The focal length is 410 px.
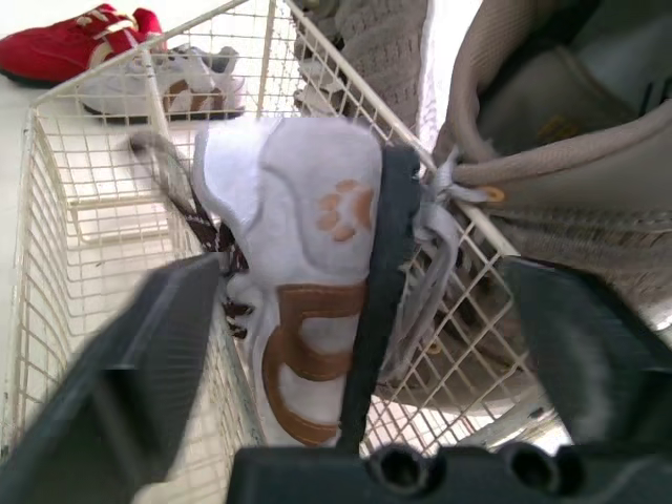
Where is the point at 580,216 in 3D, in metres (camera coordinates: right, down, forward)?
(0.066, -0.009, 0.109)

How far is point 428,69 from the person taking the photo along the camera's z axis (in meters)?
0.20

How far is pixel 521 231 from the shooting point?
120mm

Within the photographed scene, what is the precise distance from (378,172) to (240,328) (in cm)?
6.1

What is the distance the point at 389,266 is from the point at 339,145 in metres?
0.04

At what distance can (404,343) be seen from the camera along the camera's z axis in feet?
0.44

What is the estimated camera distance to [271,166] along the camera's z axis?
105mm

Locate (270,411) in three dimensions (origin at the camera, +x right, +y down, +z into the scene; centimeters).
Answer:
(-2.0, 5.0, 12.9)

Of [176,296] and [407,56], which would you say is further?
[407,56]

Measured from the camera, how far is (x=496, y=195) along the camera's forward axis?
0.390 ft

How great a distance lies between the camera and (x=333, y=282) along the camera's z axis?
0.368ft

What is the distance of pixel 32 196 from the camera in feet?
0.70

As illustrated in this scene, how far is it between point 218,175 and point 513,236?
0.09m

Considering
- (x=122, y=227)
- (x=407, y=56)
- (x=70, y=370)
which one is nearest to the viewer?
(x=70, y=370)

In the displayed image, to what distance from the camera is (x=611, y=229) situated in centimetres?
10.7

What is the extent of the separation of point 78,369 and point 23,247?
6.30 inches

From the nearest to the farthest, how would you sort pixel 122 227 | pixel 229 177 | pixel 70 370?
1. pixel 70 370
2. pixel 229 177
3. pixel 122 227

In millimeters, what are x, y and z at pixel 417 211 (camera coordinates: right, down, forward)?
(23, -11, 112)

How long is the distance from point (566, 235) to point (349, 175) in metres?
0.06

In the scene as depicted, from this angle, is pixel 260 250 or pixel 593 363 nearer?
pixel 593 363

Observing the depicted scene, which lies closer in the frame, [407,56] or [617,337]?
[617,337]

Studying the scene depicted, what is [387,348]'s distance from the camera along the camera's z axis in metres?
0.13

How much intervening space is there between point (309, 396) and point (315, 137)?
76mm
